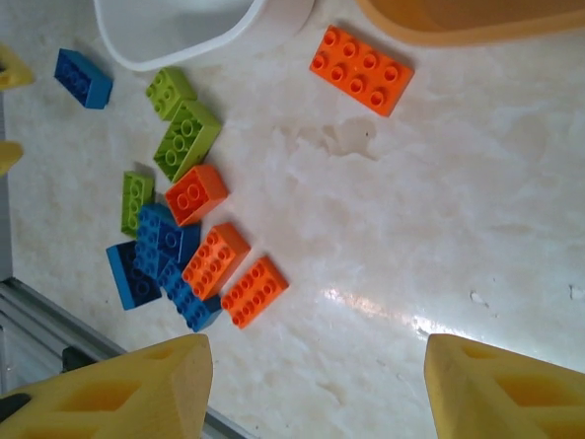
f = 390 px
Can you see if the white container at 163,15 is left of the fingertips? Answer yes or no. yes
Can you see if the orange container at 432,5 is left of the fingertips? Answer yes or no. no
Can you see if the orange brick at 224,249 is left of the fingertips? Answer yes or no. yes
Can you see if the lime green lego at 191,133 is left of the fingertips? Answer yes or no. yes
How far ahead, along the approach direction, is the orange container at 432,5 from the gripper fingers? I need it in m. 0.178
What forward distance along the gripper's pointing direction separates the fingertips from the lime green lego at 191,133? I need it in m. 0.234
